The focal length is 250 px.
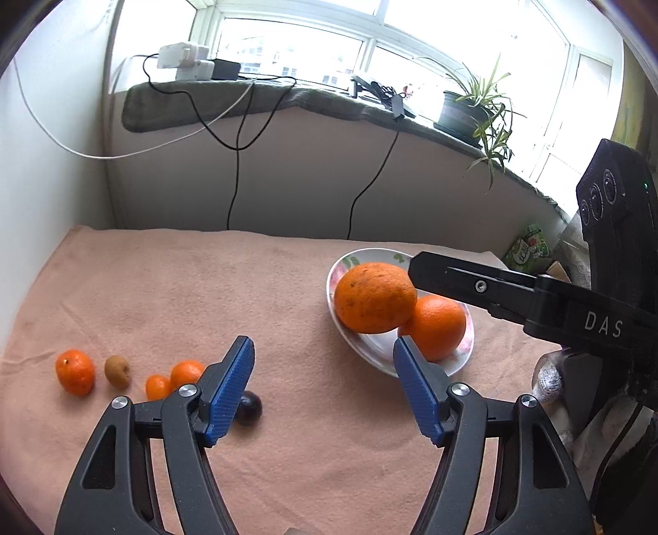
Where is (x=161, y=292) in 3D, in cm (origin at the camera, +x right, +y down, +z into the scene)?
(-16.8, 1.9, 22.3)

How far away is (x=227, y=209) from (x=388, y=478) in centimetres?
45.6

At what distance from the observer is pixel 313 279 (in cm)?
29.3

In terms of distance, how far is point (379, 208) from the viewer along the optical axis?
0.508 m

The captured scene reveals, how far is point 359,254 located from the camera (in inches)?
11.82

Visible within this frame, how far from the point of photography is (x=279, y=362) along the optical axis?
0.209 m

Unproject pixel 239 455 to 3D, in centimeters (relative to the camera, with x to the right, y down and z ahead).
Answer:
(-6.1, 13.0, 14.0)

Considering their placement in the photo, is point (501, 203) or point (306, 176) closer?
point (306, 176)

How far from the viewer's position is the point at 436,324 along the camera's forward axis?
0.202 meters

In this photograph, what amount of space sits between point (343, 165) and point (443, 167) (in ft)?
0.772

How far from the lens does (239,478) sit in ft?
0.412

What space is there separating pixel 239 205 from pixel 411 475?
460 mm

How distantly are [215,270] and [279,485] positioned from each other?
221 mm

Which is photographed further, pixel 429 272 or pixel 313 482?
pixel 313 482

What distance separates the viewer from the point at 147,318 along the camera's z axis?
0.198 m

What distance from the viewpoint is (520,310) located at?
69 millimetres

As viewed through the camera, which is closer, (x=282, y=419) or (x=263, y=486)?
(x=263, y=486)

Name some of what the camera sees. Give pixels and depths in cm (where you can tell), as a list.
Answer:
- mandarin (75, 371)
- small brown fruit (117, 371): 13.8 cm
- dark plum (249, 408): 15.7 cm
- peach cloth (206, 288): 24.3 cm
